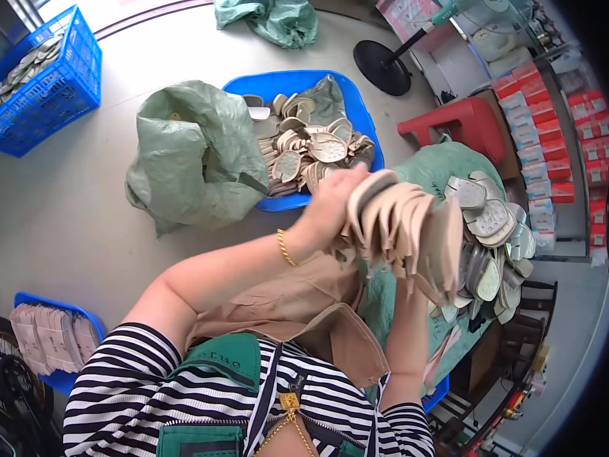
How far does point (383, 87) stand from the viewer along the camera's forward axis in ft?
3.540

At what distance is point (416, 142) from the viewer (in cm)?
109.6

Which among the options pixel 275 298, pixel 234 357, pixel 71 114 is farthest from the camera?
pixel 71 114

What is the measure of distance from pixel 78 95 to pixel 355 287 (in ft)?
4.053

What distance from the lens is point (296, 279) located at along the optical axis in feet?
1.515

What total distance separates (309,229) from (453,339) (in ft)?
2.012

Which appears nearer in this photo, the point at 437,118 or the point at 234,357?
the point at 234,357

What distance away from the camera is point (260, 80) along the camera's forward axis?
764mm

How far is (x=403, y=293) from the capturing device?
34.9 cm

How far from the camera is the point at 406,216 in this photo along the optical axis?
0.219m

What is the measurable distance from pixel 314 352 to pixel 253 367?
22.7 cm

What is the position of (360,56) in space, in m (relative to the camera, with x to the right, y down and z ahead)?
(0.365, -0.967, 1.047)

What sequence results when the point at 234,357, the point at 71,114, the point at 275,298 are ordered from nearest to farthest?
1. the point at 234,357
2. the point at 275,298
3. the point at 71,114

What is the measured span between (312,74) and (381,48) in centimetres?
68.3

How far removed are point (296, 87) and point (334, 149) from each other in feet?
1.099

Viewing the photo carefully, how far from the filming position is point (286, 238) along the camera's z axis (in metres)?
0.256

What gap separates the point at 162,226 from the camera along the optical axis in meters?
0.714

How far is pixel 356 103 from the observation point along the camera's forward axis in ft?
2.836

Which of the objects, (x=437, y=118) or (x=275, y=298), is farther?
(x=437, y=118)

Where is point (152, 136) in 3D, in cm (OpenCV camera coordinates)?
(-23.9, -14.8, 29.4)

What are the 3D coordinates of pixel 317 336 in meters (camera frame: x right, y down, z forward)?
(0.028, 0.190, 0.384)

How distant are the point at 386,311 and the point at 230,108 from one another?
64.1 cm

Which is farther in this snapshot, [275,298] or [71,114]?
[71,114]
